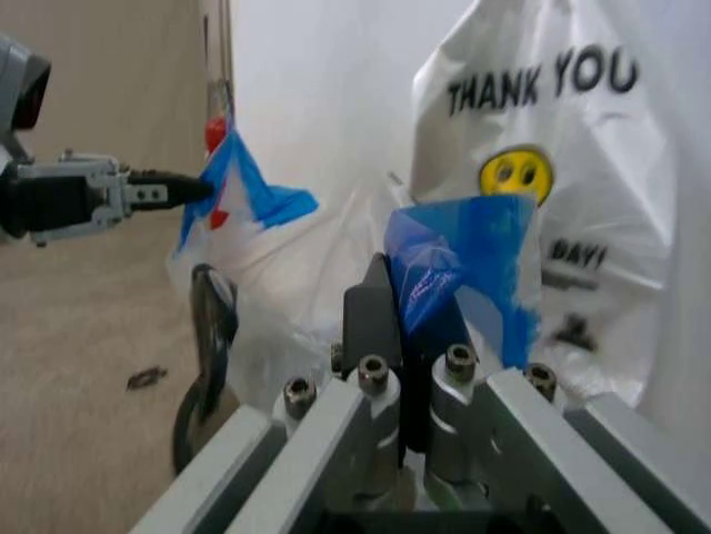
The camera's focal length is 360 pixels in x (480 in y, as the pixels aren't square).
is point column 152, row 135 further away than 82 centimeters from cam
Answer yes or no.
yes
